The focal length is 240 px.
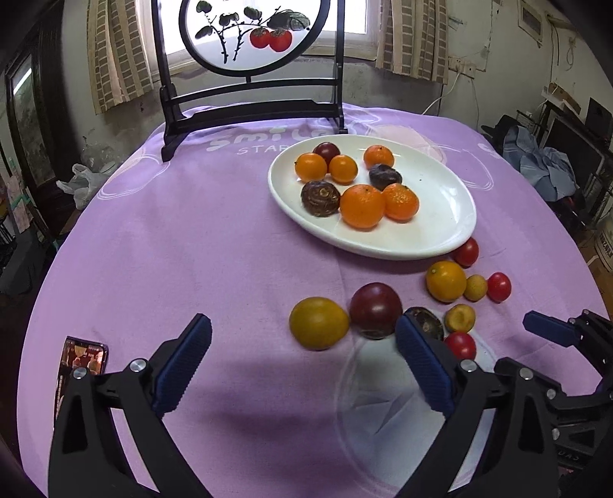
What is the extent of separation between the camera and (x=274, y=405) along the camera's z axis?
13.9cm

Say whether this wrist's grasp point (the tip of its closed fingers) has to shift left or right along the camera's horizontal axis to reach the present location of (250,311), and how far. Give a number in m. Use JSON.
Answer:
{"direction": "left", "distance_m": 0.043}

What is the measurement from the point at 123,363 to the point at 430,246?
0.32 m

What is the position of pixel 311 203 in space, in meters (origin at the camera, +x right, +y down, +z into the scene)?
(0.009, -0.050, 0.239)

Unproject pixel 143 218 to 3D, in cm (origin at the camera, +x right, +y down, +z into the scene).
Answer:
(-21.1, -4.4, 25.8)

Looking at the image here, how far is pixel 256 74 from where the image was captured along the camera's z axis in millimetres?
339

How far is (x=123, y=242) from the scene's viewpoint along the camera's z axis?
231 mm

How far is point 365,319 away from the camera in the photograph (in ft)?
0.50

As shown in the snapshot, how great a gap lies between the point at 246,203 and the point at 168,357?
0.23 m

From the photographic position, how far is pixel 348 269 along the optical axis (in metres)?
0.21

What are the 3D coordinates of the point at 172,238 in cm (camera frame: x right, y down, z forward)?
(-14.8, -1.6, 23.7)

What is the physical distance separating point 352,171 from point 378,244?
10.8 centimetres

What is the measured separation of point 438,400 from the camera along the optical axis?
6.2cm

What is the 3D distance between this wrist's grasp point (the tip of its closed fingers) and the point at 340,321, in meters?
0.04

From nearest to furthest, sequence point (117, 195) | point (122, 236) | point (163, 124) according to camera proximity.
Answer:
point (122, 236) < point (117, 195) < point (163, 124)

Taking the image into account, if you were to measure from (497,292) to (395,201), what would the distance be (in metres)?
0.15

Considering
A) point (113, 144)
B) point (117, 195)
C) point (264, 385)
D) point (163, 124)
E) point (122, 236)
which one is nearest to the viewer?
point (264, 385)

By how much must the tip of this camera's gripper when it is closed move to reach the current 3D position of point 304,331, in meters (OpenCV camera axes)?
(0.001, 0.018, 0.020)

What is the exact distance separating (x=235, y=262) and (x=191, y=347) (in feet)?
0.44

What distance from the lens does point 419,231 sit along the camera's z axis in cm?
23.7

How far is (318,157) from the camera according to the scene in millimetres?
274

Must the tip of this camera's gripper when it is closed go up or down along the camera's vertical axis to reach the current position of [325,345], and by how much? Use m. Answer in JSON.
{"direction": "down", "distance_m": 0.030}

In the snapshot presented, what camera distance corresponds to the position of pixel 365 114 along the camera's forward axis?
480mm

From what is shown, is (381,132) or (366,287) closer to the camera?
(366,287)

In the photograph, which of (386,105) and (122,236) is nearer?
(122,236)

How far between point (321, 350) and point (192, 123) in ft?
1.59

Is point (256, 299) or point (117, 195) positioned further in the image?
point (117, 195)
